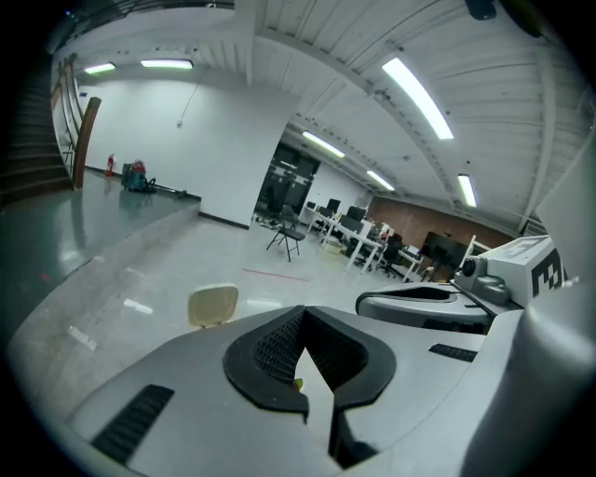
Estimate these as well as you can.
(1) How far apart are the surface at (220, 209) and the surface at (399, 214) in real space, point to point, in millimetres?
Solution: about 5588 mm
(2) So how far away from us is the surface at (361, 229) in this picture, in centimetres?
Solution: about 256.8 cm
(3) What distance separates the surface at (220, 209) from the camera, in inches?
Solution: about 96.8 in
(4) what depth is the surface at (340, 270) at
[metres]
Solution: about 2.635 m
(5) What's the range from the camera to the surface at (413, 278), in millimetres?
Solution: about 3516 mm
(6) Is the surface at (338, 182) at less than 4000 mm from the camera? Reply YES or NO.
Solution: NO
